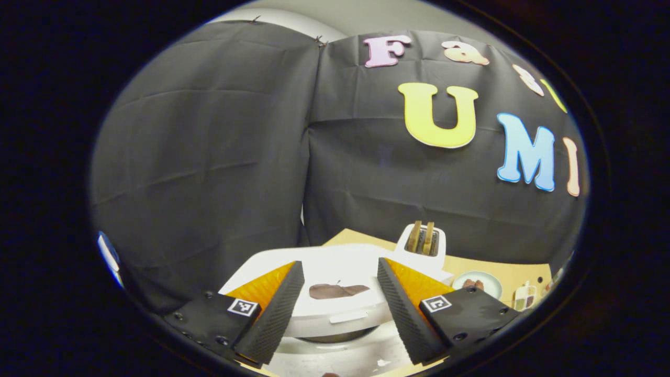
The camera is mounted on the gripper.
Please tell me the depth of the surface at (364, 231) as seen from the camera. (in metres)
0.822
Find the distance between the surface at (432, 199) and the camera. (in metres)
0.612
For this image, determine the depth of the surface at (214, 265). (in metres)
0.599
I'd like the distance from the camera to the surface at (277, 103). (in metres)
0.696
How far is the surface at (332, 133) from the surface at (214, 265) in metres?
0.995
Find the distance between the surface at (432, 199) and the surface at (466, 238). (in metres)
0.267
